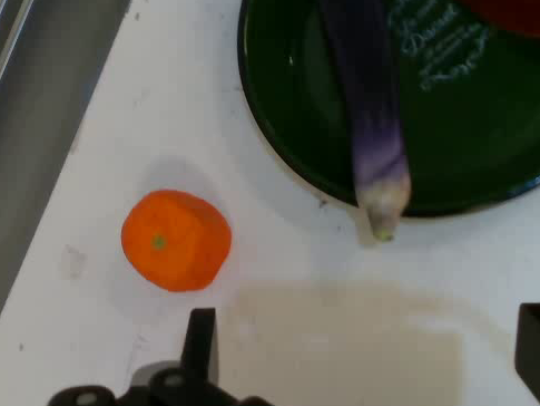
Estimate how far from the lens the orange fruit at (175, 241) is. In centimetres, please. The depth is 39.3 centimetres.
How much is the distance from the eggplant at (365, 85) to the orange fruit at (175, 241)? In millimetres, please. roughly 145 millimetres
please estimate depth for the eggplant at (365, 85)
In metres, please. Around 0.400 metres.
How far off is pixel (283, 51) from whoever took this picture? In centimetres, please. 43.2 centimetres.
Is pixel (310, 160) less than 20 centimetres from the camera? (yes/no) no
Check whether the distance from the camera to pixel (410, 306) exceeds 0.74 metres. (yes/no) no
